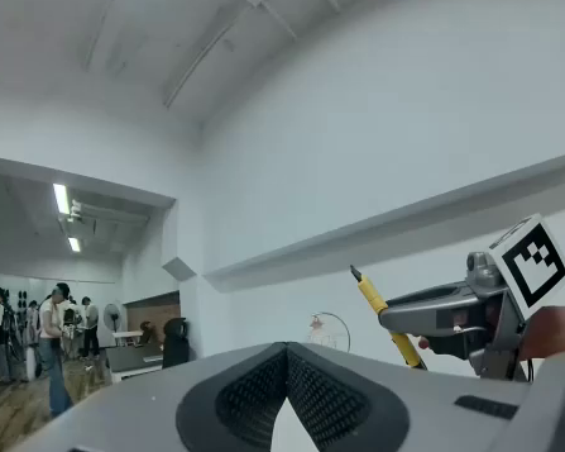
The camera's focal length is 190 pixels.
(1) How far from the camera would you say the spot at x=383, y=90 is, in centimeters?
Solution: 75.6 centimeters.
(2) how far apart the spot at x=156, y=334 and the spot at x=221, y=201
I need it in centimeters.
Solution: 288.8 centimeters.
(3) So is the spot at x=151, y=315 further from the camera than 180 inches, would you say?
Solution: No.
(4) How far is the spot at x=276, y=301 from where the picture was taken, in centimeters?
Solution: 106.0 centimeters.
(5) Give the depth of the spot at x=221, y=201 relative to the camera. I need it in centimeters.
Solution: 136.8 centimeters.
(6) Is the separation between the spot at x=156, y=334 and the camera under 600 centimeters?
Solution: Yes.
